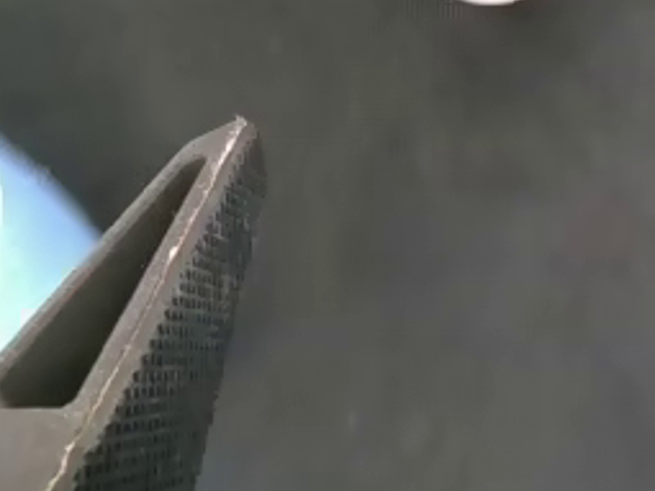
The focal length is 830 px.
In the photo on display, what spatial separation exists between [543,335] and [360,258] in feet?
0.210

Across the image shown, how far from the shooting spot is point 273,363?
0.891 feet

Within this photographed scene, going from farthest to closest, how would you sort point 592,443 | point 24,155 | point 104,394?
point 24,155 > point 592,443 > point 104,394

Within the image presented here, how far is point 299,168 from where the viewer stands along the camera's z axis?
28.2 cm

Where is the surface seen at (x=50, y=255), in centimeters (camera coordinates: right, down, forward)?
(-6.6, 0.2, 22.1)

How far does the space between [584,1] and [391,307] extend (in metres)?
0.127

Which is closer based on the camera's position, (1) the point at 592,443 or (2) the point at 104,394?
(2) the point at 104,394

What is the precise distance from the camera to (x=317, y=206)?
0.915 ft

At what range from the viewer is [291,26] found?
0.292 m

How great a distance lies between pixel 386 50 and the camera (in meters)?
0.286

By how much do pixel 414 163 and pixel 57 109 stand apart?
0.120 meters

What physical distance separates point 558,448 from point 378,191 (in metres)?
0.100

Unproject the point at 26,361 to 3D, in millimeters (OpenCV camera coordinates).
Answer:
(-29, 11, 92)

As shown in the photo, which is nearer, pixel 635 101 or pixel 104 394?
pixel 104 394

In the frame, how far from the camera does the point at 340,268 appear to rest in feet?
0.898

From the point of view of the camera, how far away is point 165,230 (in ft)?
0.356

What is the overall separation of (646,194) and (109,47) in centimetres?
18.9

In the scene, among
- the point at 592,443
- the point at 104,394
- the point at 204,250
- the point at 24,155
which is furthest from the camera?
the point at 24,155

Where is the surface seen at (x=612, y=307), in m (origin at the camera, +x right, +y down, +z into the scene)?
(0.092, 0.020, 0.258)

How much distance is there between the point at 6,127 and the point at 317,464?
15.1 cm

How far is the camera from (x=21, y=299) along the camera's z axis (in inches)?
8.16

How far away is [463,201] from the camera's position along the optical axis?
27.2cm
